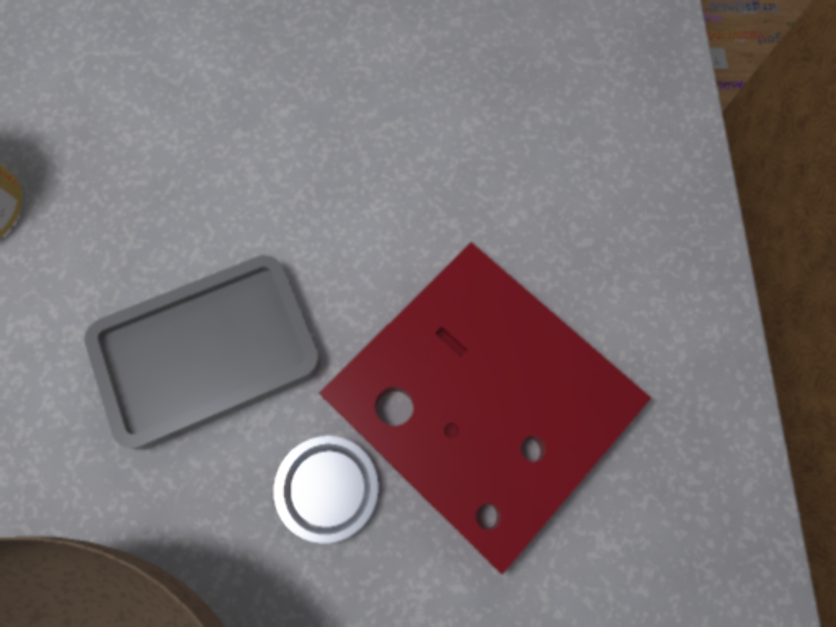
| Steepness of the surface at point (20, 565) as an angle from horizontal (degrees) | 61 |
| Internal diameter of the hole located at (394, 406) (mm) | 23 |
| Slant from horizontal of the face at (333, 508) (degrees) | 0 |
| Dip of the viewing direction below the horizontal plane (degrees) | 73 |
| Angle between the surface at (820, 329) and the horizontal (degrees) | 90 |
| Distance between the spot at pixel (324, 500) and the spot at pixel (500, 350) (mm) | 138 |
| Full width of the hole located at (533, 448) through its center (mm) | 15 |
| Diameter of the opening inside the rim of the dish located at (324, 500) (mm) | 51 |
